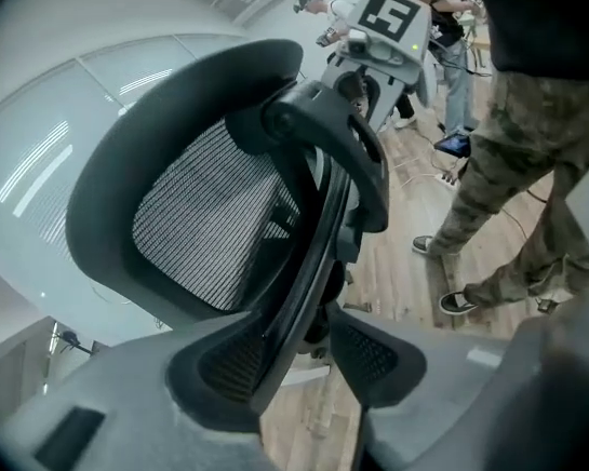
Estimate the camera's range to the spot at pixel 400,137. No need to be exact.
55 inches
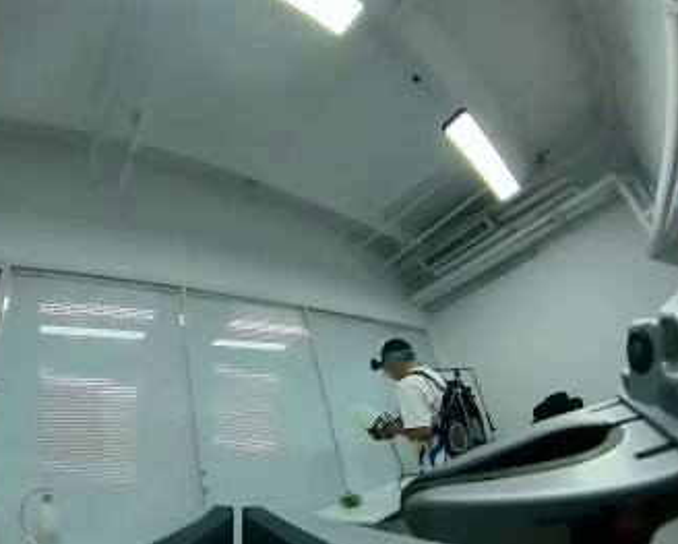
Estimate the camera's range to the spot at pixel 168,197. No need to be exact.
90 inches
